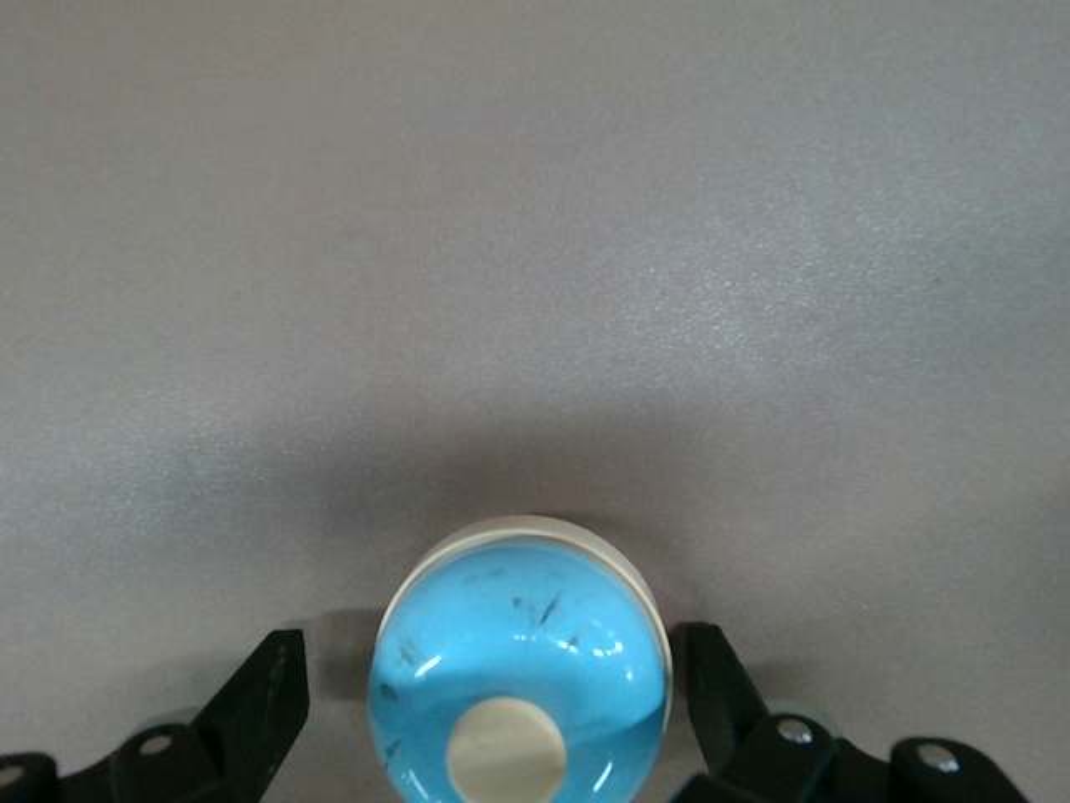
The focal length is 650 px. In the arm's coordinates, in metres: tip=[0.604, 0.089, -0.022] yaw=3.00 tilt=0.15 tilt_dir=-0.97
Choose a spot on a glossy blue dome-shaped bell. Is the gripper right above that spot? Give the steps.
Glossy blue dome-shaped bell: at (520, 668)
Where the gripper would land: (496, 639)
Offset right in the picture ≈ 0.013 m
Offset up in the picture ≈ 0.015 m (as if seen from straight overhead; perspective puts the point's pixel below the landing spot)
Picture right, in the arm's axes = (cos(yaw), sin(yaw)) = (cos(3.00), sin(3.00)) = (-0.990, 0.141)
Picture up, in the arm's axes = (-sin(yaw), cos(yaw)) = (-0.141, -0.990)
Move = offset right · picture right + offset up · picture up = 0.013 · (-0.990, 0.141) + 0.015 · (-0.141, -0.990) = (-0.015, -0.013) m
Goal = tip + move = (0.604, 0.089) + (-0.015, -0.013) = (0.589, 0.076) m
Distance to move = √((-0.015)² + (-0.013)²) = 0.01985 m
Lined up (within 0.02 m)? 0.01985 < 0.02, so yes
